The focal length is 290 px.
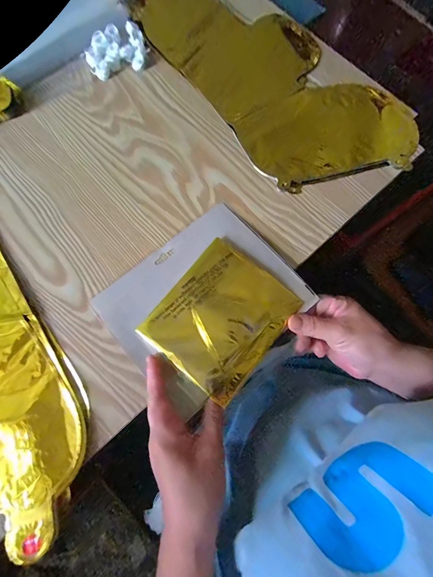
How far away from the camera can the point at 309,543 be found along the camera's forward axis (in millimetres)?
165

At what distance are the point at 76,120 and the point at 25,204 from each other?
0.139m

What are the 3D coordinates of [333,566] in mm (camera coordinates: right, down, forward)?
(62, 148, 151)

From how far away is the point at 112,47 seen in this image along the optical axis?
0.403 m

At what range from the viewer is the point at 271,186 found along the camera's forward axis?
14.20 inches

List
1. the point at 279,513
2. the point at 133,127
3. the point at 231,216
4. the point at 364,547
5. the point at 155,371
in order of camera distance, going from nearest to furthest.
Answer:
the point at 364,547 → the point at 279,513 → the point at 155,371 → the point at 231,216 → the point at 133,127

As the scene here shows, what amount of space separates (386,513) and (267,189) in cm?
32.3

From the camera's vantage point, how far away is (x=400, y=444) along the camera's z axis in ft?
0.606

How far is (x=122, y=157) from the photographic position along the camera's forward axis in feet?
1.205

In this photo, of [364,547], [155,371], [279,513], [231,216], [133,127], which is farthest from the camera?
[133,127]

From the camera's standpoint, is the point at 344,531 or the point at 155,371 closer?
the point at 344,531

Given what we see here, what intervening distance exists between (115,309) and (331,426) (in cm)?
26.0

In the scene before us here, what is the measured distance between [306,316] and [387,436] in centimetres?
12.9

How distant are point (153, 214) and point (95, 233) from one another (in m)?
0.073

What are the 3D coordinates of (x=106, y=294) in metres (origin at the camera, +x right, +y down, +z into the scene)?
(-0.124, 0.007, 0.319)

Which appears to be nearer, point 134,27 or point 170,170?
point 170,170

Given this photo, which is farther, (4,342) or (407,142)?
(407,142)

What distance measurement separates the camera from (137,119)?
38.2cm

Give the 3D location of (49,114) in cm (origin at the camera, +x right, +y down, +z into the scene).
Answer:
(-22.4, -23.4, 38.3)

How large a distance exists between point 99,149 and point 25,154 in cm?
9.3

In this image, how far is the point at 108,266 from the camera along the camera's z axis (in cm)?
33.0

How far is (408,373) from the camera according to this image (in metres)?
0.282

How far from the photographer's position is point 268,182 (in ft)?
1.187
